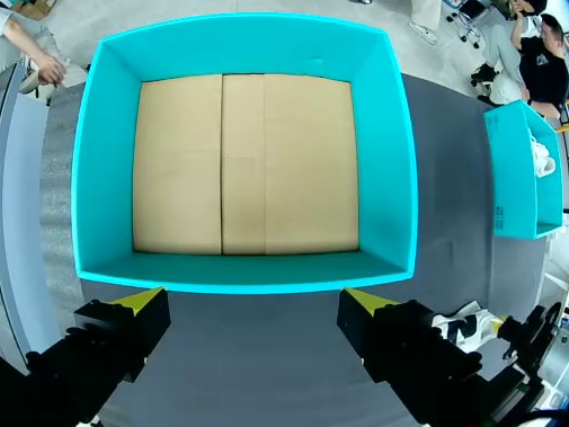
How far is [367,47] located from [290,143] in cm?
18.6

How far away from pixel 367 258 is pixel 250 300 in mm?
184

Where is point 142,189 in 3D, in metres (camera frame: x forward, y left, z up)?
(0.315, 0.215, 0.035)

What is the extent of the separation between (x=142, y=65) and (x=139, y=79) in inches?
1.74

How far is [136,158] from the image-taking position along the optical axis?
0.31m

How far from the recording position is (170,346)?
335mm

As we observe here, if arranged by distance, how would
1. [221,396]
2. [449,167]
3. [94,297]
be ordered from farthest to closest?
1. [449,167]
2. [221,396]
3. [94,297]

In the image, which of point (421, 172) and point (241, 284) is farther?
point (421, 172)

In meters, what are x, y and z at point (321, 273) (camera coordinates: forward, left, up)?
(0.252, -0.041, -0.065)

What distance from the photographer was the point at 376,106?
0.28 metres

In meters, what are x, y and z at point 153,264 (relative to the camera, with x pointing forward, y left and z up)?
(0.259, 0.160, -0.065)

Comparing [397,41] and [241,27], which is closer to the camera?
[241,27]

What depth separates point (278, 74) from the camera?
33.5 cm

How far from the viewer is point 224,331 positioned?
13.60 inches

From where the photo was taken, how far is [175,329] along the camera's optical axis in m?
0.34

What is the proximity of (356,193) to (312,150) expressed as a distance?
0.10 m

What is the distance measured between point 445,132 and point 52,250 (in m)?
0.83

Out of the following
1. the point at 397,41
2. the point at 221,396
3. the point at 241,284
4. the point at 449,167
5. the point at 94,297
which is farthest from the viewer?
the point at 397,41

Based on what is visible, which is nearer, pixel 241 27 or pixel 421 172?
pixel 241 27

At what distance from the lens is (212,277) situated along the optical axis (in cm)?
22.8

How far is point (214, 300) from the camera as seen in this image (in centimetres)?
34.1

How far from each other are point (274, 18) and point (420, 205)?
0.37 meters

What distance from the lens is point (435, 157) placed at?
1.254ft
